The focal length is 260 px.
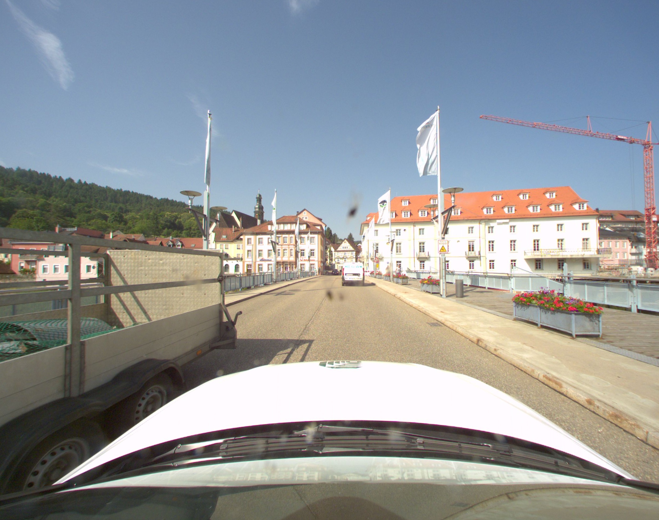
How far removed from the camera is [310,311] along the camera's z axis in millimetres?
8319

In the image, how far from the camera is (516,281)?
12751 millimetres

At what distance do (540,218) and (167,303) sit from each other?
5864 centimetres

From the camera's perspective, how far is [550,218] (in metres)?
45.5

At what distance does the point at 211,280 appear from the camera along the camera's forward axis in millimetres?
4030

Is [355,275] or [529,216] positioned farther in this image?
[529,216]

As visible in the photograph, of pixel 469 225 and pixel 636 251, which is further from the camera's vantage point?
pixel 636 251

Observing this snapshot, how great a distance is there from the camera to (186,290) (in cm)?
409

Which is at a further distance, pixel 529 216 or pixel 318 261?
pixel 318 261

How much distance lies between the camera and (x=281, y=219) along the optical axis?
70098mm

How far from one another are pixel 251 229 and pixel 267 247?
6.61 metres

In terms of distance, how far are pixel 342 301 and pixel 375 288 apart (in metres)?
7.28

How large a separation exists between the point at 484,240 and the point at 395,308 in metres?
47.4

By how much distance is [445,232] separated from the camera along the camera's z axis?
53023 mm

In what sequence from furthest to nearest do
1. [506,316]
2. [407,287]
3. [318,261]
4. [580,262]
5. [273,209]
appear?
1. [318,261]
2. [580,262]
3. [273,209]
4. [407,287]
5. [506,316]

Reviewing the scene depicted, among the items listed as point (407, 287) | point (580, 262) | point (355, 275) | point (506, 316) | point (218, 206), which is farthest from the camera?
point (580, 262)

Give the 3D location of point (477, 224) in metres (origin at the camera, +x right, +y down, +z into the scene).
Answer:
(27.82, -6.61, 48.02)

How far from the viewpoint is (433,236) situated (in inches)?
1953

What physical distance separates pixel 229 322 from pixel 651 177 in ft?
295

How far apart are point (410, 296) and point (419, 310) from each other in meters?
3.17

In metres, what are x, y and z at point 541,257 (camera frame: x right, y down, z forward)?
(36.15, -0.46, 43.26)

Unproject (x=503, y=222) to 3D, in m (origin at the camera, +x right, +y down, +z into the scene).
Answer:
(32.33, -6.73, 47.29)

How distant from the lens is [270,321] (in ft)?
22.4
